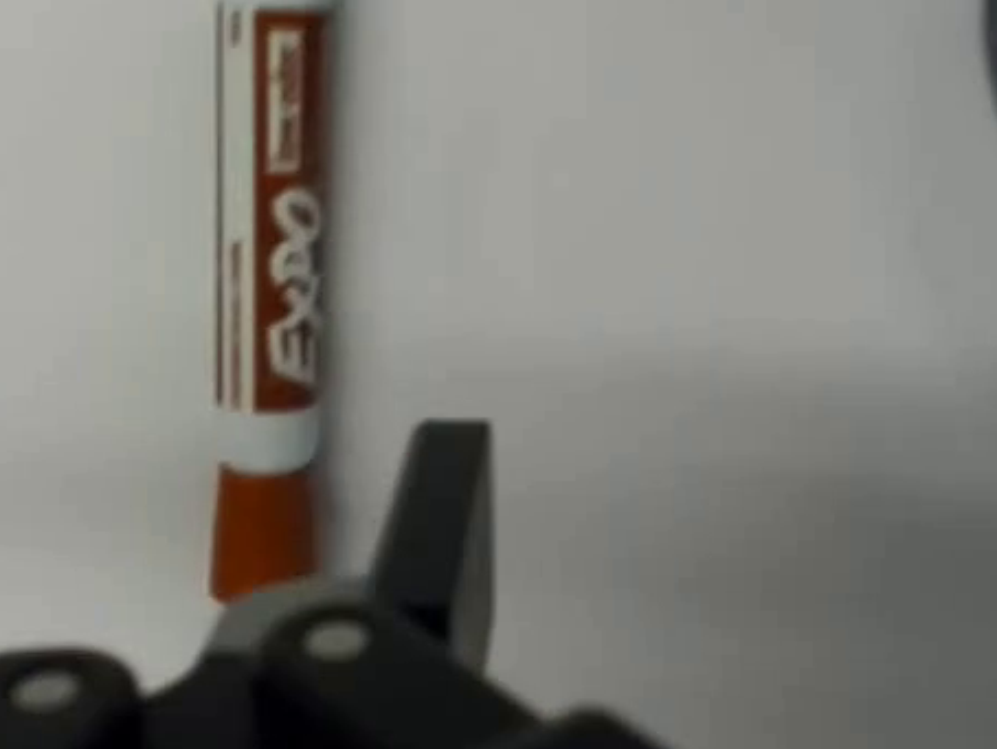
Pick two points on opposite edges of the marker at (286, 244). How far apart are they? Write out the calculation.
Actual size ≈ 1.6 cm
Opposite edges: (218, 243), (324, 245)
Size in pixels = sqrt((324 - 218)^2 + (245 - 243)^2) = 106 px
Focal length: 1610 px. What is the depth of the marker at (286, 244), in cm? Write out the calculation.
Depth = focal length * actual size / size in pixels = 1610 * 1.6 / 106 = 24.3 cm
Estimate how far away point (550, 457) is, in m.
0.282
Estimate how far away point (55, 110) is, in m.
0.260
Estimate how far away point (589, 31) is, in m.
0.267
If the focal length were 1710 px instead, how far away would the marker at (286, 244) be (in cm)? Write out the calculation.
Depth = focal length * actual size / size in pixels = 1710 * 1.6 / 106 = 25.8 cm
